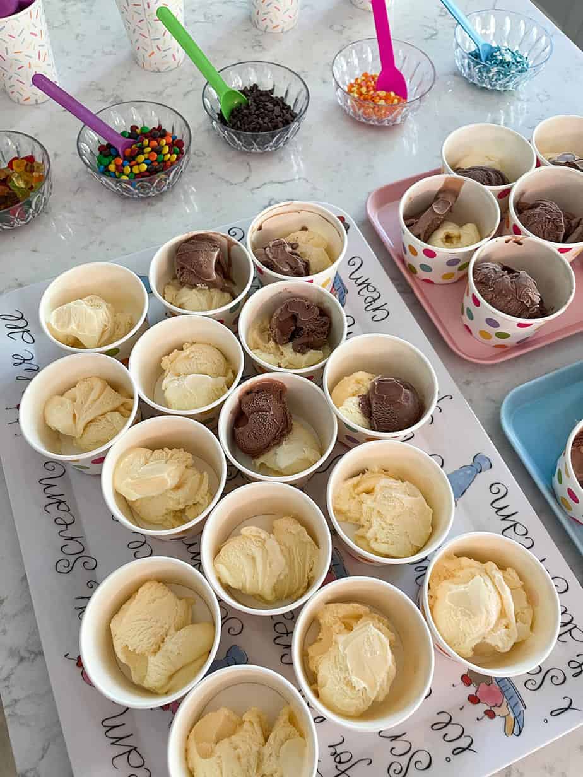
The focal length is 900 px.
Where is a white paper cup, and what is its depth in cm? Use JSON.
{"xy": [404, 651], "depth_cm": 60.7}
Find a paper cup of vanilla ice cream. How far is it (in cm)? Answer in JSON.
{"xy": [371, 663], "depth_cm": 57.6}
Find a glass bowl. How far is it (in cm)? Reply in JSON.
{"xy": [123, 123], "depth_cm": 85.3}
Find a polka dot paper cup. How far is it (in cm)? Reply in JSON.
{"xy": [538, 270], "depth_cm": 73.7}
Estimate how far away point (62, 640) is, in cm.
61.9
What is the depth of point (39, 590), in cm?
63.4
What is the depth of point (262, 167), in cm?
85.4
